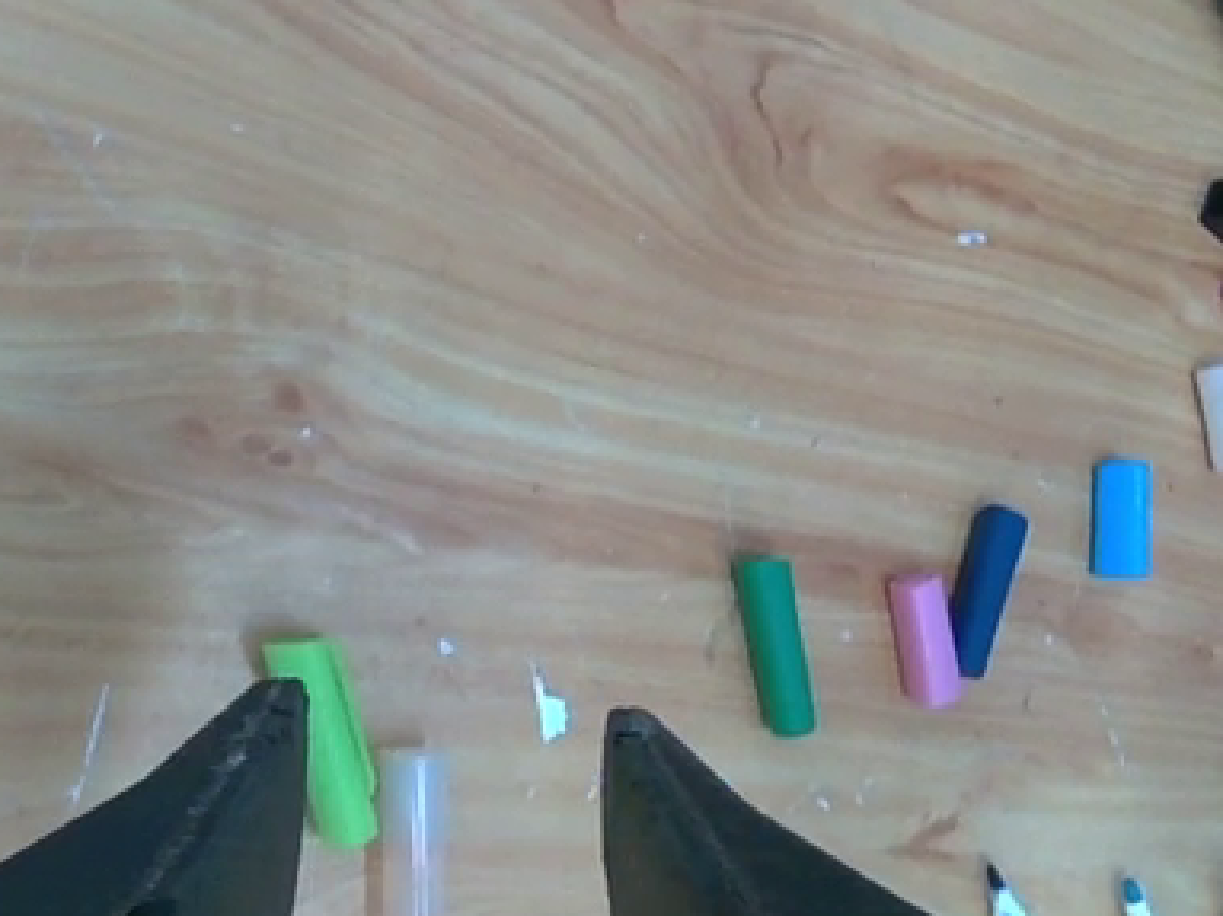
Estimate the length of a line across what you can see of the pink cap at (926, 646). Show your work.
Real span: about 3.2 cm
Opposite edges: (915, 577), (936, 706)
Span in the image = sqrt((936 - 915)^2 + (706 - 577)^2) = 131 px
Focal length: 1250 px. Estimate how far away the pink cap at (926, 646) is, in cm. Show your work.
Distance = focal length * real span / span in the image = 1250 * 3.2 / 131 = 30.5 cm
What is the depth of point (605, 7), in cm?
25.9
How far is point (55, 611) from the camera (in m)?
0.22
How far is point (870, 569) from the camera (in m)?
0.30
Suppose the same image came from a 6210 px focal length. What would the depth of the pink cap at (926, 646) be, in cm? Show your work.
Distance = focal length * real span / span in the image = 6210 * 3.2 / 131 = 151.7 cm
